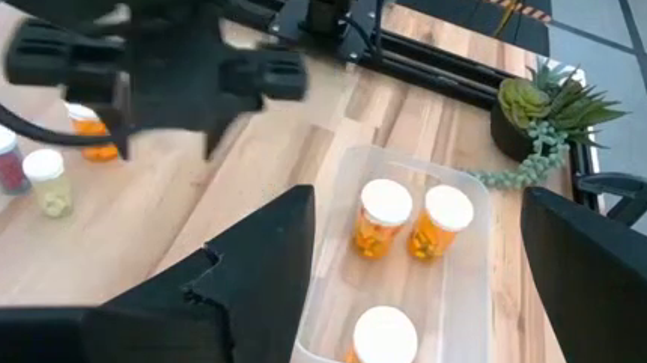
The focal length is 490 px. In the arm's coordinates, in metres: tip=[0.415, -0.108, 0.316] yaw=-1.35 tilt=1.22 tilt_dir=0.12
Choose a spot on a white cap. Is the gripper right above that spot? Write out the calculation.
White cap: at (384, 335)
Spot straight below the gripper: below the image
Error right in the image ~ 0.061 m
Error up in the image ~ 0.087 m
Image right, in the arm's axes = (cos(yaw), sin(yaw)) = (cos(-1.35), sin(-1.35)) = (0.219, -0.976)
Image up, in the arm's axes = (-sin(yaw), cos(yaw)) = (0.976, 0.219)
Move = error right * image right + error up * image up = 0.061 * (0.219, -0.976) + 0.087 * (0.976, 0.219) = (0.098, -0.040) m
Goal = tip + move = (0.415, -0.108) + (0.098, -0.040) = (0.513, -0.148) m
Length of the move = sqrt(0.098**2 + (-0.040)**2) = 0.106 m
Lined up (within 0.02 m)? 0.106 >= 0.02, so no
